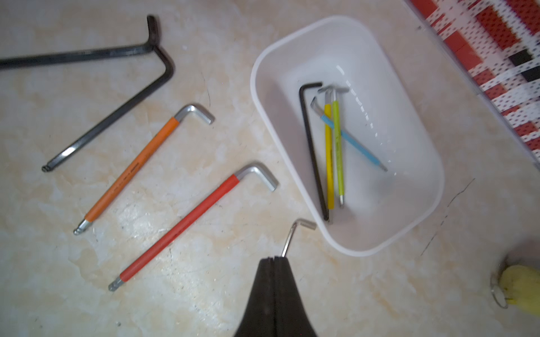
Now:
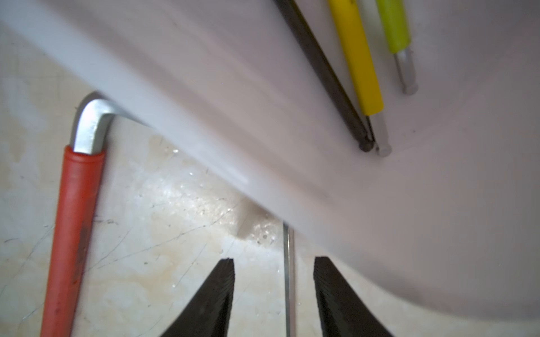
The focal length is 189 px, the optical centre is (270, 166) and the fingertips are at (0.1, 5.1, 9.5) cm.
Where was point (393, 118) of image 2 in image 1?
[336, 213]
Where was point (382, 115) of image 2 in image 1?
[333, 211]
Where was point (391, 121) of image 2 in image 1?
[335, 214]
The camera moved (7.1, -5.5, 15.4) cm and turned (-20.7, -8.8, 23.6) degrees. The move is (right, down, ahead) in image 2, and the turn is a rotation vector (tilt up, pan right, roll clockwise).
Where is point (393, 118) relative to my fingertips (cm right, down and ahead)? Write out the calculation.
Match in image 1: (336, 213)
Lens distortion: small
With the camera's turn undone = (336, 213) rotated by (20.7, 8.8, -23.6) degrees = (371, 107)
Disparity in x = 371 - 393 = -22 px
Pixels from centre = 371 - 270 = 101 px
Depth = (focal length * move right - pixels from centre * move ahead) / disparity = (189 * 7.1 - 101 * 15.4) / (-22) = (1341.9 - 1555.4) / (-22) = -213.5 / (-22) = 9.7 cm
Right of the camera = (x - centre x) * depth / focal length = (393 - 270) * 9.7 / 189 = 6.3 cm
Down from the camera = (y - centre y) * depth / focal length = (118 - 166) * 9.7 / 189 = -2.5 cm
Offset = (right, down, depth) - fingertips = (6.3, -2.5, 9.7) - (0.1, 5.1, 9.5) = (6.2, -7.6, 0.2) cm
Would the fingertips close on that exact spot? no
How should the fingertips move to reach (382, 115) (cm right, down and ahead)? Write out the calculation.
Match in image 1: (333, 211)
Lens distortion: small, but non-square pixels can throw off triangulation
Depth: about 9.2 cm
Right of the camera: about 5.5 cm
Down from the camera: about -2.3 cm
Offset = (right, down, depth) - fingertips = (5.5, -2.3, 9.2) - (0.1, 5.1, 9.5) = (5.4, -7.4, -0.3) cm
Would the fingertips close on that exact spot? no
